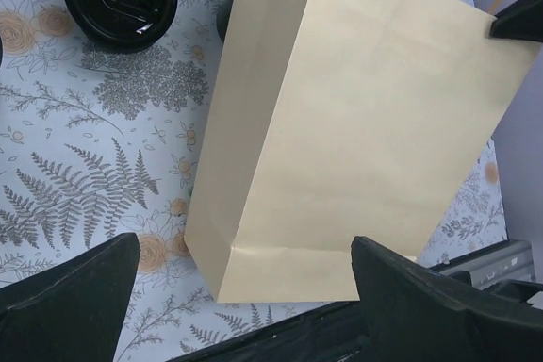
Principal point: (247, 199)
From the gripper's fingertips, what is the position of the lid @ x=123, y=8, in meters? Axes: x right, y down, z forward.
Answer: (-0.104, -0.181, 0.163)
